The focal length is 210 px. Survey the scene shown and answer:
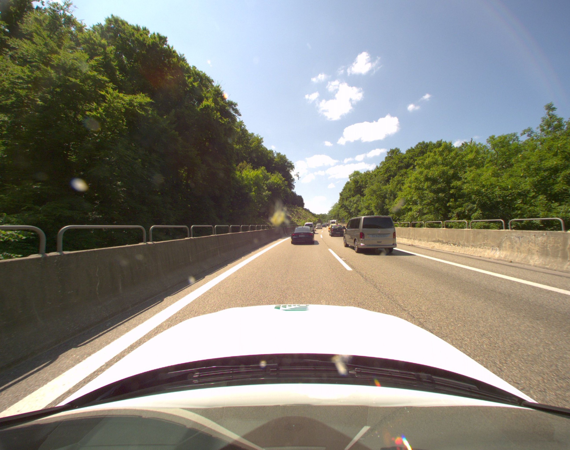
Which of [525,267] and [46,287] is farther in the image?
[525,267]

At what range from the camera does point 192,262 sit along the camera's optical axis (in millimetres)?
6587

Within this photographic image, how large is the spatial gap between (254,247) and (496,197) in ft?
52.7

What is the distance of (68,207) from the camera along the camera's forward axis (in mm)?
16754

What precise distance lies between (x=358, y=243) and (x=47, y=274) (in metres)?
10.1

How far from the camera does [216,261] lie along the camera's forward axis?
8.04m

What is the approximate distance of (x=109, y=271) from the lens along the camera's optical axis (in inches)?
149

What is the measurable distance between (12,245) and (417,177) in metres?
31.4

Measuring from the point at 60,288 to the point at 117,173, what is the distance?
19.4m

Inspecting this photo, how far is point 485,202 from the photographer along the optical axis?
14.9m

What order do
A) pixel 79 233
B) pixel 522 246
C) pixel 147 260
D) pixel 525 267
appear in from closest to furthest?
pixel 147 260 < pixel 525 267 < pixel 522 246 < pixel 79 233

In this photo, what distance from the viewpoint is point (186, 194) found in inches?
1164

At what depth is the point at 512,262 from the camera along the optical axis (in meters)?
7.59

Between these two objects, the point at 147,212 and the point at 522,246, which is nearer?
the point at 522,246

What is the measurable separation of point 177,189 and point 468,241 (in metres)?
30.5

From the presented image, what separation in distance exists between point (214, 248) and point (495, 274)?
9.04 metres

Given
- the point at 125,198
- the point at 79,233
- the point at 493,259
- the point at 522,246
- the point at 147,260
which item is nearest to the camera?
the point at 147,260

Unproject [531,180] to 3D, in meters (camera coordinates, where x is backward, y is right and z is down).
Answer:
(-12.44, 14.13, -2.46)

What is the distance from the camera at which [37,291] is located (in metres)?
2.73

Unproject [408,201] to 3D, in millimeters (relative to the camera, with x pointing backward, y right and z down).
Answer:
(-29648, 16542, -3046)

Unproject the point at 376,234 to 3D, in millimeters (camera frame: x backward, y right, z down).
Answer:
(-9934, 4084, 496)

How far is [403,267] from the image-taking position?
7.17 metres

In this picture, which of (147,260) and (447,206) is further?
(447,206)
